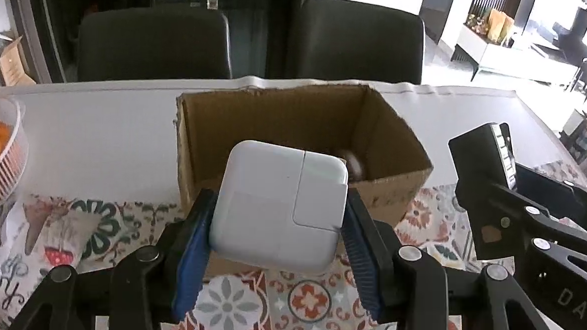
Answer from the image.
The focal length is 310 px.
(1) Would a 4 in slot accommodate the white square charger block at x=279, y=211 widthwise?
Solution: Yep
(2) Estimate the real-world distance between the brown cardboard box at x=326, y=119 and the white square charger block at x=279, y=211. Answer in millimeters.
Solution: It comes to 294 mm.
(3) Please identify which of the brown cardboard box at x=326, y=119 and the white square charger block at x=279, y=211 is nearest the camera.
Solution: The white square charger block, it seems.
